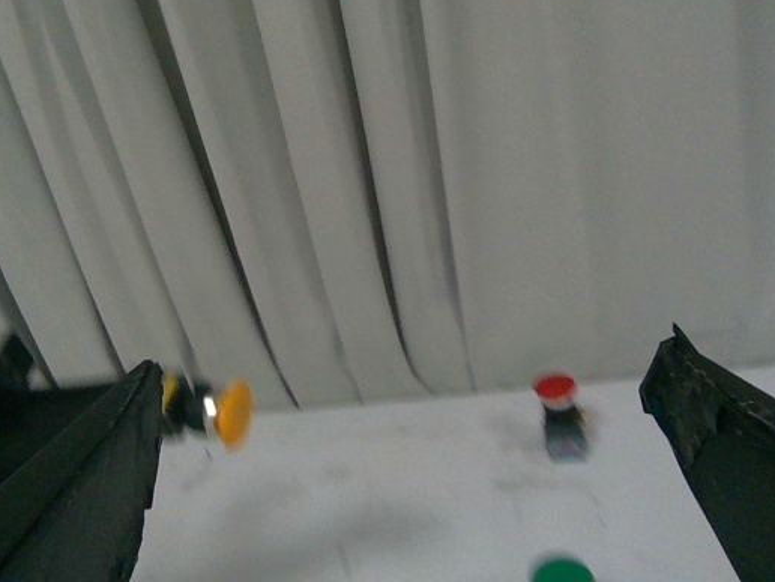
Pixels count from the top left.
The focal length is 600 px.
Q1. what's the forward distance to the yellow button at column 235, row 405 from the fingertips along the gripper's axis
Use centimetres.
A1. approximately 14.9 centimetres

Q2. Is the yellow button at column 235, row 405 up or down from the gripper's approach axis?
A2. down

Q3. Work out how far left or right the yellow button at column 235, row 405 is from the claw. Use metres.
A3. left: 0.061 metres

